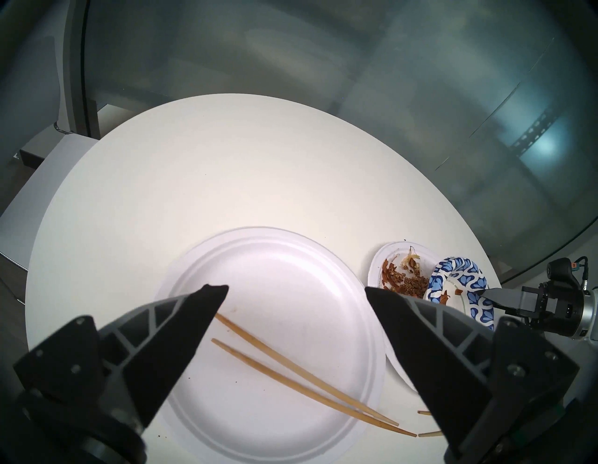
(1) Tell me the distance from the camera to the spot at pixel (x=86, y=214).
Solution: 21.9 cm
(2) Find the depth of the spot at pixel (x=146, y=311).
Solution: 7.4 cm
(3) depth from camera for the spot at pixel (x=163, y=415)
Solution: 14.7 cm
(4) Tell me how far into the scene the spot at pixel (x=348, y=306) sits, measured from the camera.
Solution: 28.6 cm
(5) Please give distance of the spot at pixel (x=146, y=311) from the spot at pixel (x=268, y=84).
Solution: 81.4 cm
